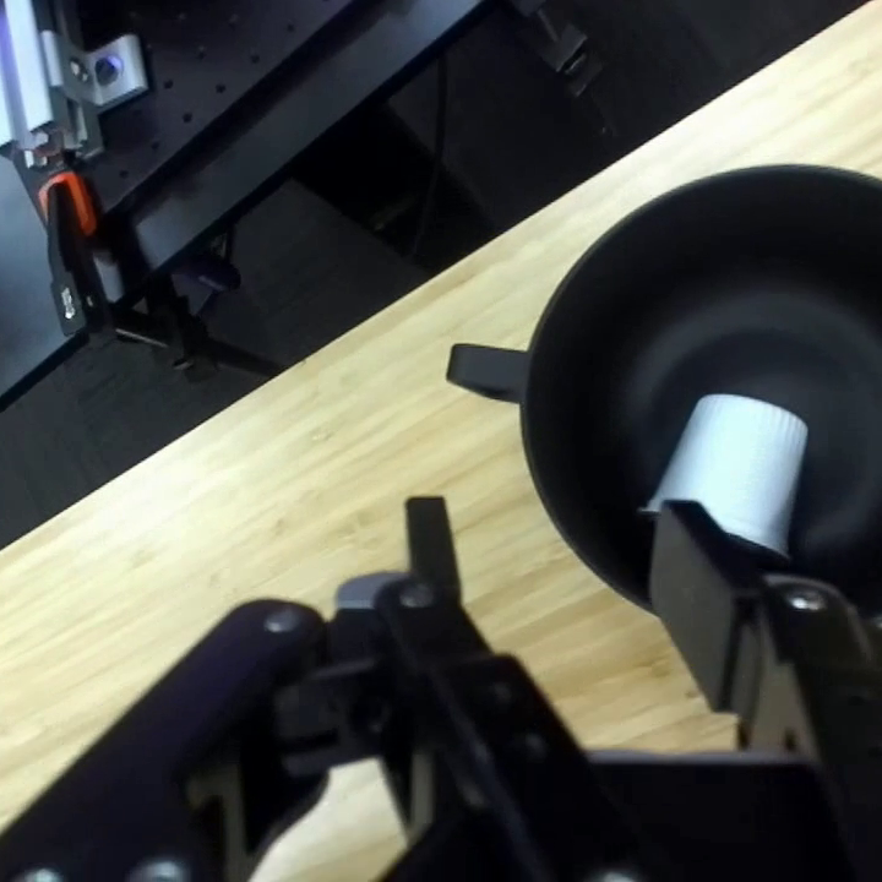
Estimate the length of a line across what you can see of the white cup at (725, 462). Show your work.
Real span: about 3.9 cm
Opposite edges: (678, 446), (797, 486)
Span in pixels = sqrt((797 - 678)^2 + (486 - 446)^2) = 126 px
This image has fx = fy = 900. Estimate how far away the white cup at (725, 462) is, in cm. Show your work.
Distance from the camera = focal length * real span / span in pixels = 900 * 3.9 / 126 = 27.9 cm
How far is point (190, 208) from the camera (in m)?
0.527
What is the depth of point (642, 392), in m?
0.332
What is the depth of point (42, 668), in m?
0.435
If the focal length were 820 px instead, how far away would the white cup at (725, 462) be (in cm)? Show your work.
Distance from the camera = focal length * real span / span in pixels = 820 * 3.9 / 126 = 25.4 cm
